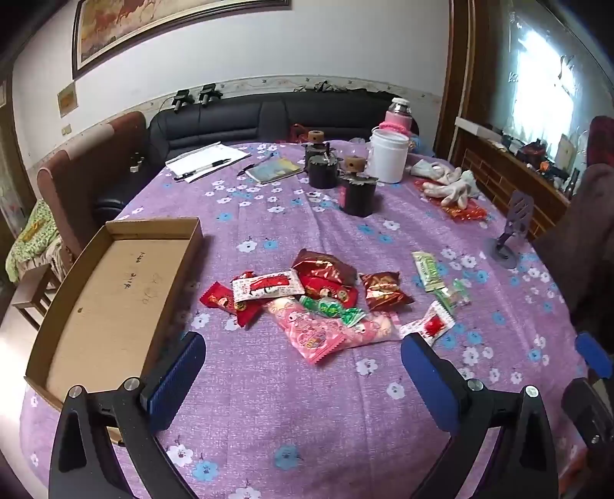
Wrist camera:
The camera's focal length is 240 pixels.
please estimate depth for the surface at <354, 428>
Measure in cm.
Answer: ~16 cm
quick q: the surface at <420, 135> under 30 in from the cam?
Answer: No
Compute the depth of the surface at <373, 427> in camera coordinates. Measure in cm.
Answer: ~16 cm
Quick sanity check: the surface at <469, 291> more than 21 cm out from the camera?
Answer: Yes
